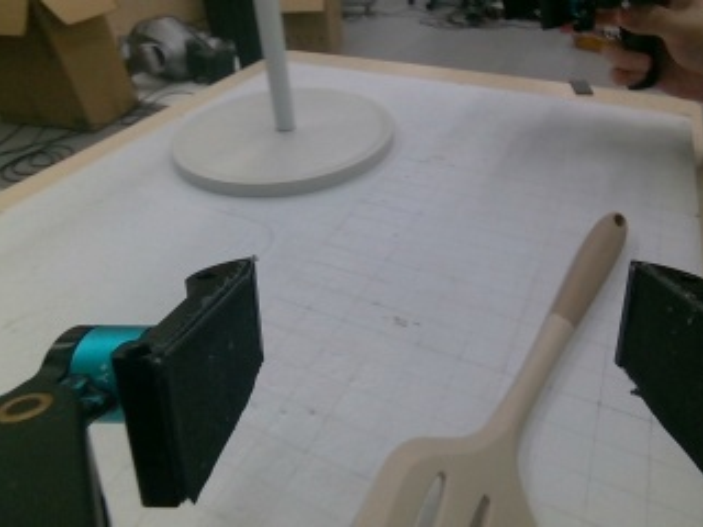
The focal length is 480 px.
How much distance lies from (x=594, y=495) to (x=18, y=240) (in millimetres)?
406

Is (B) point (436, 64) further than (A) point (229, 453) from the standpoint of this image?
Yes

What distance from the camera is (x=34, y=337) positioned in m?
0.29

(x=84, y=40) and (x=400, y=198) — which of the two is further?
(x=84, y=40)

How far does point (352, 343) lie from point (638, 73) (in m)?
0.34

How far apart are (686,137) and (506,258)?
0.27 m

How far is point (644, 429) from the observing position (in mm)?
211

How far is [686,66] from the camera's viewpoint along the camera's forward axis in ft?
1.19

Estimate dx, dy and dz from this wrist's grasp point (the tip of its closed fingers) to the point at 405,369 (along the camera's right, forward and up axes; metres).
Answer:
(0.009, 0.138, -0.049)

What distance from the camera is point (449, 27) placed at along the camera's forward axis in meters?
3.02

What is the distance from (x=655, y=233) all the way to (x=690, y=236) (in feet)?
0.08

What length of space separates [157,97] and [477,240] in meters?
2.26

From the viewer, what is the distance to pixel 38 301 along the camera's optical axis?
315 millimetres

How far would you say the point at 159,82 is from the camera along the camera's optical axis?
236.2 centimetres

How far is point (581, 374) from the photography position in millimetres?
237

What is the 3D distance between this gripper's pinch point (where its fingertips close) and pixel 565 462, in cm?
14.3

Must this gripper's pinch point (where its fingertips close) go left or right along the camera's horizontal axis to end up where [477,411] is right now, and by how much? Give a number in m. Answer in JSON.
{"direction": "right", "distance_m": 0.042}

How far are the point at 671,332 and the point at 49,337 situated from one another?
31.4 cm

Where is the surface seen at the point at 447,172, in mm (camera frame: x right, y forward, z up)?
(82, 402, 78)

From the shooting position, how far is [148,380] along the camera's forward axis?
0.220 feet

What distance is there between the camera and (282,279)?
0.31 meters

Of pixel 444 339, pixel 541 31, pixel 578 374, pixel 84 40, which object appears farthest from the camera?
pixel 541 31

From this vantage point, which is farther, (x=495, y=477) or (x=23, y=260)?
(x=23, y=260)

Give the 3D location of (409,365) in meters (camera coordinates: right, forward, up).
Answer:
(0.031, 0.252, -0.054)

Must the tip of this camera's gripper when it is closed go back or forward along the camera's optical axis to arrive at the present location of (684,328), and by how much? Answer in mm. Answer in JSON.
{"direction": "back", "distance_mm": 36}

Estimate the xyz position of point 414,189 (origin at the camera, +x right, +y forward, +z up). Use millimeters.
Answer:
(52, 385, 60)

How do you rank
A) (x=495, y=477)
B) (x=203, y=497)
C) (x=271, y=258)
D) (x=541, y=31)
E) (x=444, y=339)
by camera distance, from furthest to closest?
(x=541, y=31) > (x=271, y=258) > (x=444, y=339) > (x=203, y=497) > (x=495, y=477)
